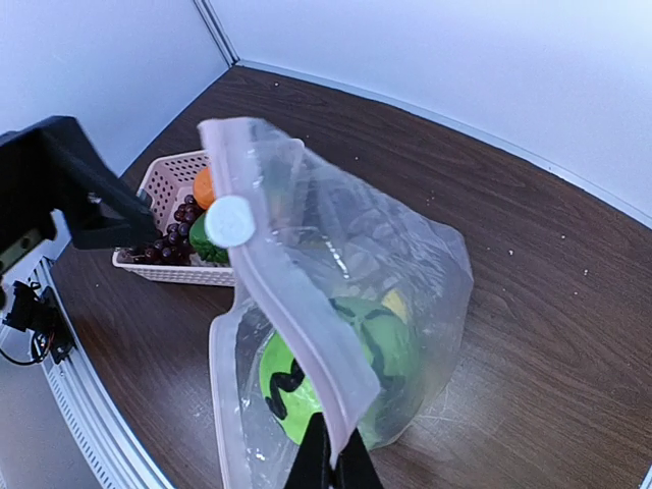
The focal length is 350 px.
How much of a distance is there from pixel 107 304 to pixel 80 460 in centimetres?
29.9

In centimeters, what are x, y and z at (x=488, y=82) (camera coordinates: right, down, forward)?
(23.3, -23.7, 43.8)

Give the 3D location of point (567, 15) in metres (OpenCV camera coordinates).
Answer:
(0.277, -0.265, 0.277)

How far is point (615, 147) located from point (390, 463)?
0.51 metres

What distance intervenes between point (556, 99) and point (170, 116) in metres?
0.86

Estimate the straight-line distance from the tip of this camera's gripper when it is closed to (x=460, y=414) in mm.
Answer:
325

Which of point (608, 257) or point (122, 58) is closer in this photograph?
point (608, 257)

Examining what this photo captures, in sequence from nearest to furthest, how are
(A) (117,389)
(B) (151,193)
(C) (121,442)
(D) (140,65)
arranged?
(C) (121,442) < (A) (117,389) < (B) (151,193) < (D) (140,65)

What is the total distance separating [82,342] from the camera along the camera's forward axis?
1.697ft

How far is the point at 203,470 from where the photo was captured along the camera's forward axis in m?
0.38

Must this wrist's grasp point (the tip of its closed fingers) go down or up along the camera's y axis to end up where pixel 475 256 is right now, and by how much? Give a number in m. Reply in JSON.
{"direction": "up", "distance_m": 0.037}

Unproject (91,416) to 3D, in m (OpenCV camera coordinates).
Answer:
(-0.413, 0.299, 0.443)

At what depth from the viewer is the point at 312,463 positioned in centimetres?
6.6

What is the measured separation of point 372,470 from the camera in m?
0.06

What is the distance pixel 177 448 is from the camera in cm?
39.5

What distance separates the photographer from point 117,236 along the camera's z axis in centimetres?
13.7

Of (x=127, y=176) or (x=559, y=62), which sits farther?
(x=127, y=176)

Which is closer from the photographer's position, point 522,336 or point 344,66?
point 522,336

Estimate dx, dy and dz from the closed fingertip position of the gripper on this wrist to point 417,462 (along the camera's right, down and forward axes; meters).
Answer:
(0.096, 0.195, 0.239)

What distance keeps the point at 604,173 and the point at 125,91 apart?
3.195 ft

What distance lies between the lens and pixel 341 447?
72 millimetres

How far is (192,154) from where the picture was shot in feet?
1.75

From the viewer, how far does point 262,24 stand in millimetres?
649

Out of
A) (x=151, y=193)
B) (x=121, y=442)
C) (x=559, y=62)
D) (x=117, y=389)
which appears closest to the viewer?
(x=559, y=62)

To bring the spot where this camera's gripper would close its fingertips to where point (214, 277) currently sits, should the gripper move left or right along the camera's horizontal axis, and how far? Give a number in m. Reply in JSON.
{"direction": "left", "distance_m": 0.161}

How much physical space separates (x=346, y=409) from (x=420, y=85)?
0.57 metres

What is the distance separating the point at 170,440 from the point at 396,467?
314 millimetres
